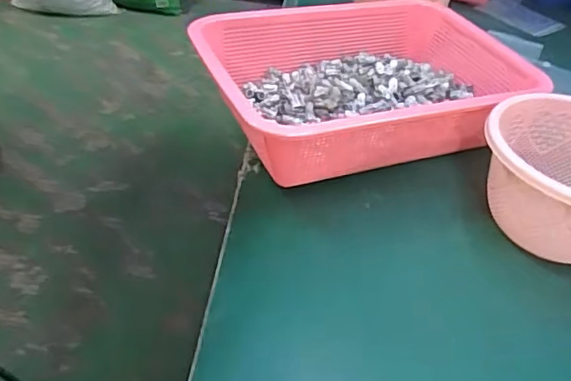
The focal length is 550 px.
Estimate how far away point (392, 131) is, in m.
0.508
